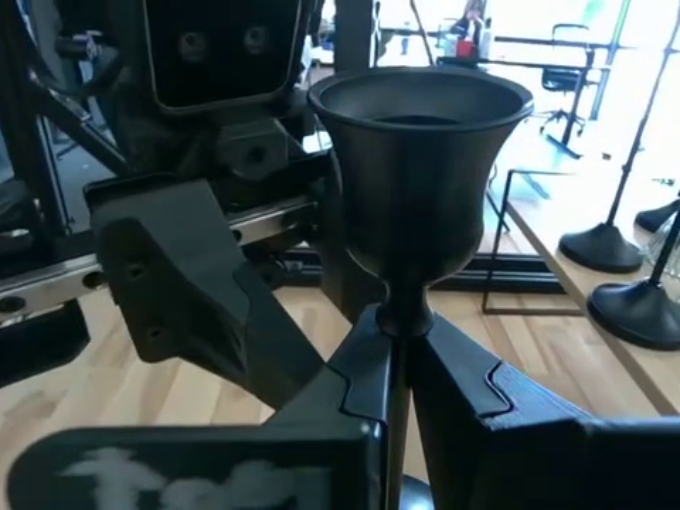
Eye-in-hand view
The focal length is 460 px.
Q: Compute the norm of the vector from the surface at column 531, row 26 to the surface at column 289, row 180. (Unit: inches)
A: 170.9
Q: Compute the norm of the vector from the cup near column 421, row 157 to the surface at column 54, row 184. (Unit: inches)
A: 22.8
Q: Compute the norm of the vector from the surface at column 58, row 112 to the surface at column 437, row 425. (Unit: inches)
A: 21.5
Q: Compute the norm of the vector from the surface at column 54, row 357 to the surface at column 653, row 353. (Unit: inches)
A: 12.4
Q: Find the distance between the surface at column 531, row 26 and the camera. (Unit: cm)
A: 372.0
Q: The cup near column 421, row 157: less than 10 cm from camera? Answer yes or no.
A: yes
